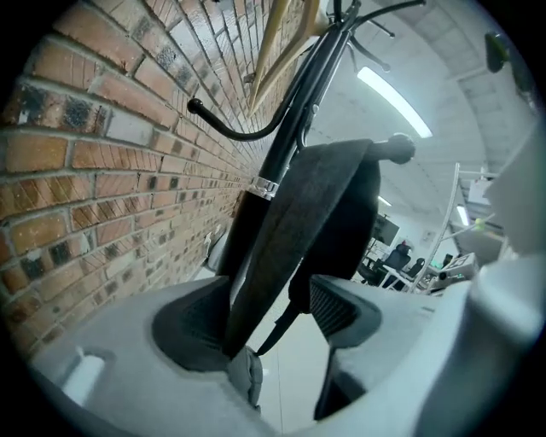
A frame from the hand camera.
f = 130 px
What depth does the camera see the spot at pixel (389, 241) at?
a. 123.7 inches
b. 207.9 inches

a

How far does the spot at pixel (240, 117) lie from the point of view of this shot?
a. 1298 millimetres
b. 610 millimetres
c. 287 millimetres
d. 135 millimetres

b

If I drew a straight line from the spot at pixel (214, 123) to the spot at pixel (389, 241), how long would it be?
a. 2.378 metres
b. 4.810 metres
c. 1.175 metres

b

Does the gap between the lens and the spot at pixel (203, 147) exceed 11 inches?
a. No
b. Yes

b

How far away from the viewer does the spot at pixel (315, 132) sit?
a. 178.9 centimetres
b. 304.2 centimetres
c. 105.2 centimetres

b

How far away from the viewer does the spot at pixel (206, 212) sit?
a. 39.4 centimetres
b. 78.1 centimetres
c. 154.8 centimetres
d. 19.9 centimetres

b

